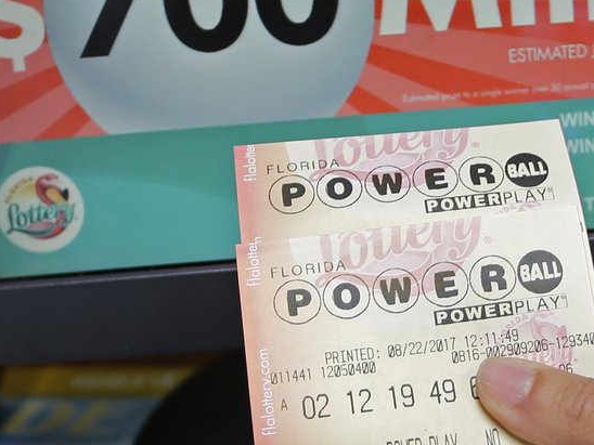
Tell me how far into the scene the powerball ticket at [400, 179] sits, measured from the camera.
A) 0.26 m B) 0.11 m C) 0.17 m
A) 0.26 m
